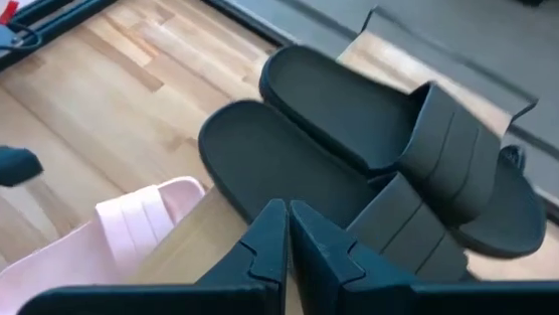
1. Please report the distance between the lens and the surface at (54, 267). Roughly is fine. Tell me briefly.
Looks like 37 centimeters.
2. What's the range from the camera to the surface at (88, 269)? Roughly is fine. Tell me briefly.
It's roughly 38 centimeters from the lens.
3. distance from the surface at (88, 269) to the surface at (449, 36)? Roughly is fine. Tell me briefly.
My estimate is 226 centimeters.
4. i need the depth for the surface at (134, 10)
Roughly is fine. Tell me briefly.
Roughly 58 centimeters.
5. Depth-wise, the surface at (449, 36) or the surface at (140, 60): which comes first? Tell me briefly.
The surface at (140, 60) sits closer.
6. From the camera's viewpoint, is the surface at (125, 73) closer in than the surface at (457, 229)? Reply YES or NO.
NO
